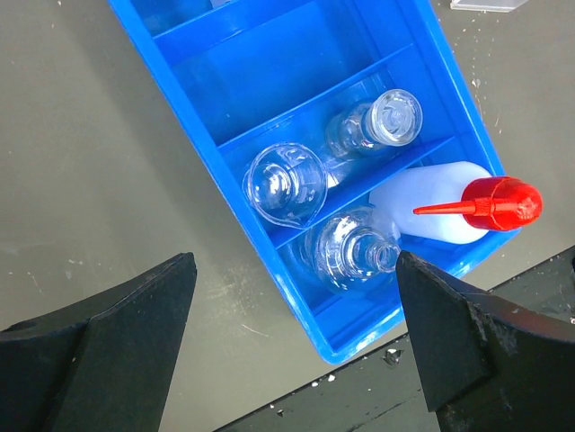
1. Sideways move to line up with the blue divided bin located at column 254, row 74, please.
3.6 centimetres to the left
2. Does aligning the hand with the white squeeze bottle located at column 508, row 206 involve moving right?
Yes
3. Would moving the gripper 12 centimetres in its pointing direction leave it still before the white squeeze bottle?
No
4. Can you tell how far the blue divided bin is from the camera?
30.4 centimetres
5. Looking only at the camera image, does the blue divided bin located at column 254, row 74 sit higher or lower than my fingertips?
Higher
